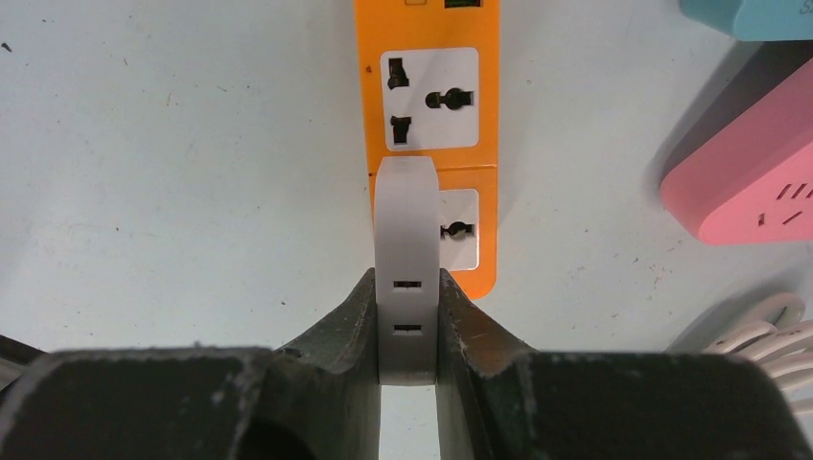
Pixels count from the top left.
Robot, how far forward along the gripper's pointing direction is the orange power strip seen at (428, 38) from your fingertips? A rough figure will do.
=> Approximately 55 mm.
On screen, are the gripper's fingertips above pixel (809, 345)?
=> Yes.
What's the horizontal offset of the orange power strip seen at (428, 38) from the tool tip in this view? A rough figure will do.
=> About 7 mm right, I think.
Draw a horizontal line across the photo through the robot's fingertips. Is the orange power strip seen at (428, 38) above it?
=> Yes.
